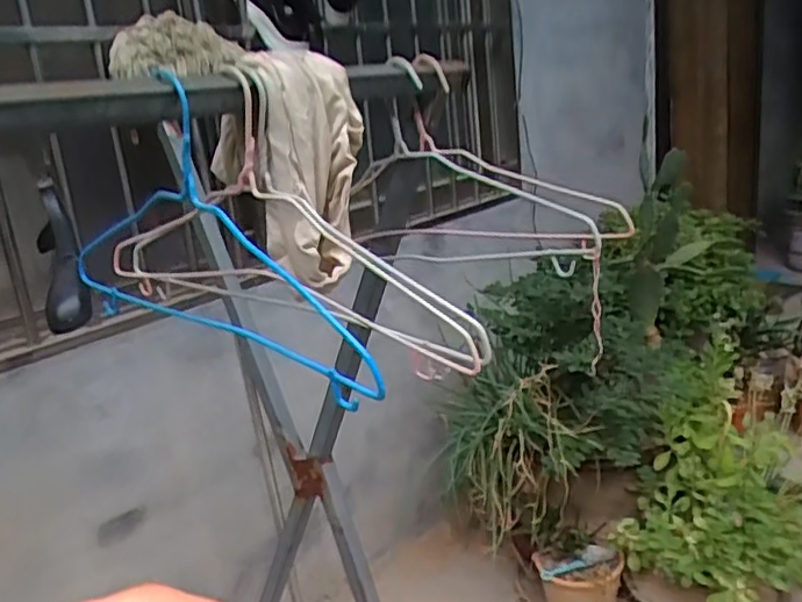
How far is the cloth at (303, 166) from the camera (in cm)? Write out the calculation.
Opposite edges: (329, 57), (306, 286)
Real span ≈ 19.9 cm
Span in pixels = sqrt((329 - 306)^2 + (286 - 57)^2) = 230 px
Focal length ≈ 720 px
Distance from the camera = focal length * real span / span in pixels = 720 * 19.9 / 230 = 62.3 cm
